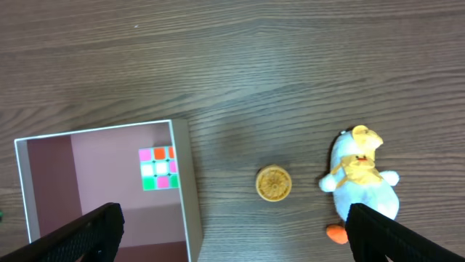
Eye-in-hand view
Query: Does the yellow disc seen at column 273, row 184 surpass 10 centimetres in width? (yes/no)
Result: no
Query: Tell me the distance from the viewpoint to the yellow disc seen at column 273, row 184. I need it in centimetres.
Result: 34 centimetres
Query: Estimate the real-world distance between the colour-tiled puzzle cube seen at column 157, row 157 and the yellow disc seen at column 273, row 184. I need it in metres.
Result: 0.16 metres
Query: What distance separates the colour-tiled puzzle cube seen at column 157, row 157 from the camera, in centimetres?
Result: 31 centimetres
